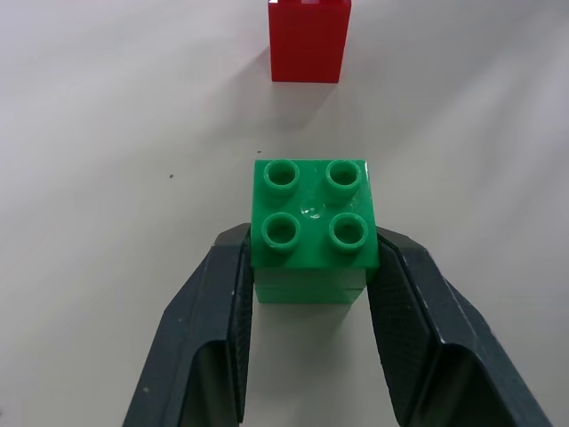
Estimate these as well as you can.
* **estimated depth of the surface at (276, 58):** 6 inches
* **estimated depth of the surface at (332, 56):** 6 inches
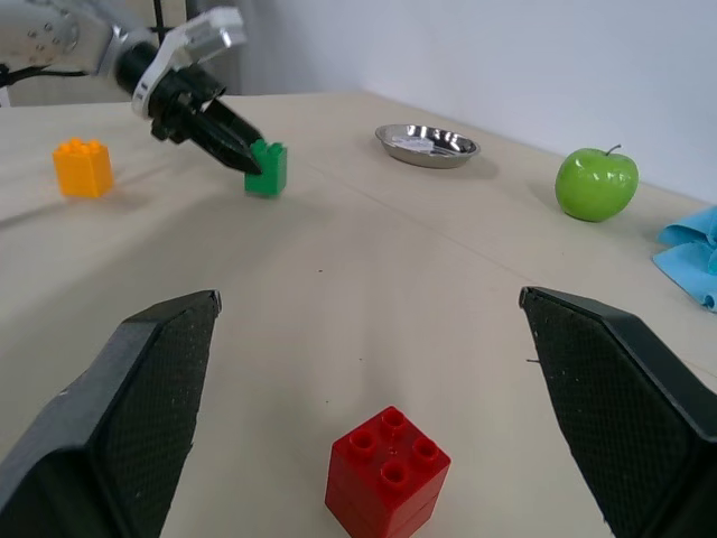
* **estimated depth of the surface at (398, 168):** 21 inches
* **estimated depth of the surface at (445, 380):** 9 inches
